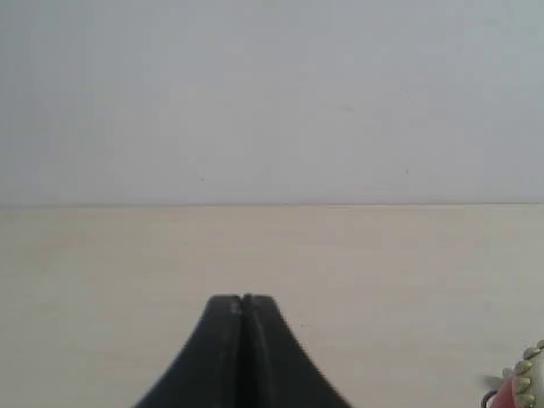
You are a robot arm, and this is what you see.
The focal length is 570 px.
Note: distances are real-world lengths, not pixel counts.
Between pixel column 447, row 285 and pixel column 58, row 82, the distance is 454 millimeters.
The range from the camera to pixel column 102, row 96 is 617 millimeters.
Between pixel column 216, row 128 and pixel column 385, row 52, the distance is 206 millimeters.
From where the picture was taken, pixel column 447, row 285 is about 558 millimeters away.
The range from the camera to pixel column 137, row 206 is 694 millimeters.
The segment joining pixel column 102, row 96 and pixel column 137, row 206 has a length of 147 millimeters.
